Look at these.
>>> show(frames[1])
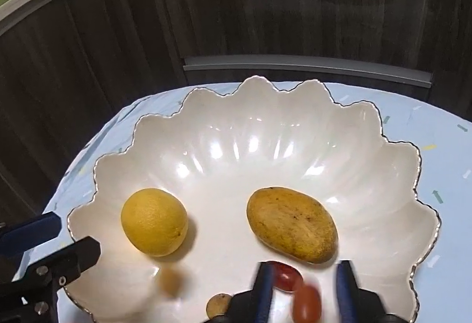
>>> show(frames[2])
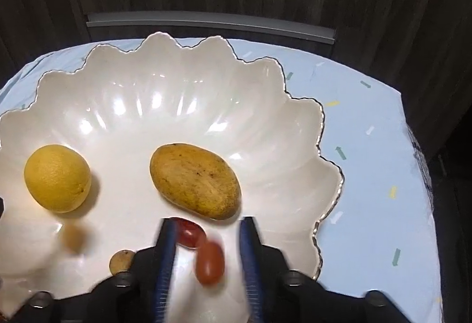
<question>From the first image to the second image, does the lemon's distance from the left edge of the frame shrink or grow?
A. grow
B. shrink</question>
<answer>B. shrink</answer>
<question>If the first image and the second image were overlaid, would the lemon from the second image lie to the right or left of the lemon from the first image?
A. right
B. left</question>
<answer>B. left</answer>
